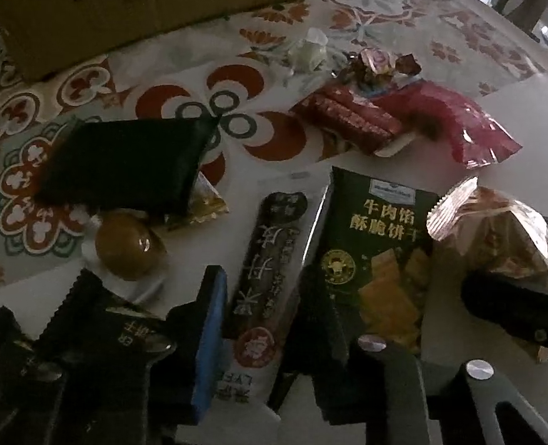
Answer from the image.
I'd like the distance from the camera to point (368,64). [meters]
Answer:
about 0.19 m
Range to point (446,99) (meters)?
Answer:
about 0.16 m
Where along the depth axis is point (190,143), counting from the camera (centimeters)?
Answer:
about 15 cm
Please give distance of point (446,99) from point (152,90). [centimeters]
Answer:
about 16 cm
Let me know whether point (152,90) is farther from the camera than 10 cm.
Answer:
yes
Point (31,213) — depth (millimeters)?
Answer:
about 148 mm
